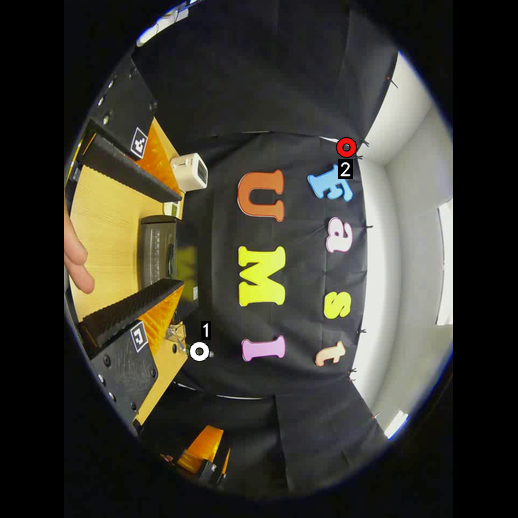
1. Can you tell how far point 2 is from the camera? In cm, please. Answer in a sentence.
The camera is 88.2 centimeters from point 2.
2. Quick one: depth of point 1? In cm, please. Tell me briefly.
About 65.8 centimeters.
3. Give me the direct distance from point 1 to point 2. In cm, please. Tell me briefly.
Close to 159.0 centimeters.
